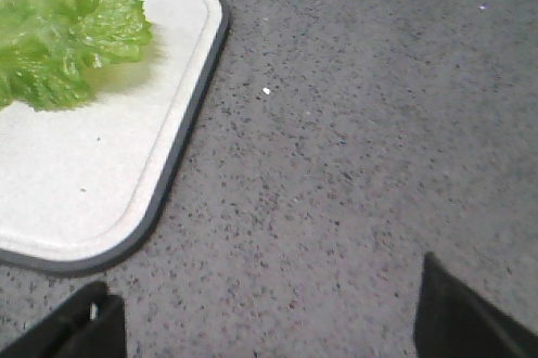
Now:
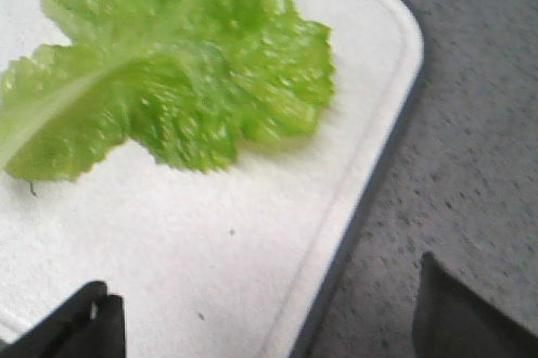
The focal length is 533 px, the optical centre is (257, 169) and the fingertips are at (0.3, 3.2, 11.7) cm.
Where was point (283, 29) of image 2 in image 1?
[110, 7]
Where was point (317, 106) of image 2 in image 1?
[141, 46]
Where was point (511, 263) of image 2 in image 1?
[307, 121]
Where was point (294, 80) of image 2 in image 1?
[123, 36]
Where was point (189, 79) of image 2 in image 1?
[45, 45]
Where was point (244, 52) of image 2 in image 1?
[85, 26]
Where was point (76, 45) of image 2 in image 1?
out of view
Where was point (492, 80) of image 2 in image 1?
[279, 22]
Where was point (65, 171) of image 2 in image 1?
out of view
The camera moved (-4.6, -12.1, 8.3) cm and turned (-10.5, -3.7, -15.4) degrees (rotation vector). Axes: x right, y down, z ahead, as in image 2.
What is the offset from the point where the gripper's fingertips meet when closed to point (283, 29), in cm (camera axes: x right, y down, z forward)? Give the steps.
In image 1: (110, 7)
Lens distortion: small
Corrected for the turn = (110, 7) rotated by (10.5, 3.7, 15.4) degrees = (200, -135)
Disparity in y = -135 − 29 = -164 px
Pixels from centre = -135 − 169 = -304 px
Depth = (focal length × move down − pixels from centre × move ahead) / disparity = (533 × (-12.1) − (-304) × 8.3) / (-164) = (-6449.3 − (-2523.2)) / (-164) = -3926.1 / (-164) = 23.9 cm
Right of the camera = (x − centre x) × depth / focal length = (283 − 257) × 23.9 / 533 = 1.2 cm
Down from the camera = (y − centre y) × depth / focal length = (29 − 169) × 23.9 / 533 = -6.3 cm
From the fingertips = (right, down, depth) − fingertips = (1.2, -6.3, 23.9) − (0.3, 3.2, 11.7) = (0.9, -9.5, 12.2) cm
Between the fingers? no
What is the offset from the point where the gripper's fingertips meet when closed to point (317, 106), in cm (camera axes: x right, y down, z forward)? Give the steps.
In image 1: (141, 46)
Lens distortion: small
Corrected for the turn = (141, 46) rotated by (10.5, 3.7, 15.4) degrees = (222, -84)
Disparity in y = -84 − 106 = -190 px
Pixels from centre = -84 − 169 = -253 px
Depth = (focal length × move down − pixels from centre × move ahead) / disparity = (533 × (-12.1) − (-253) × 8.3) / (-190) = (-6449.3 − (-2099.9)) / (-190) = -4349.4 / (-190) = 22.9 cm
Right of the camera = (x − centre x) × depth / focal length = (317 − 257) × 22.9 / 533 = 2.6 cm
Down from the camera = (y − centre y) × depth / focal length = (106 − 169) × 22.9 / 533 = -2.7 cm
From the fingertips = (right, down, depth) − fingertips = (2.6, -2.7, 22.9) − (0.3, 3.2, 11.7) = (2.3, -5.9, 11.2) cm
Between the fingers? no
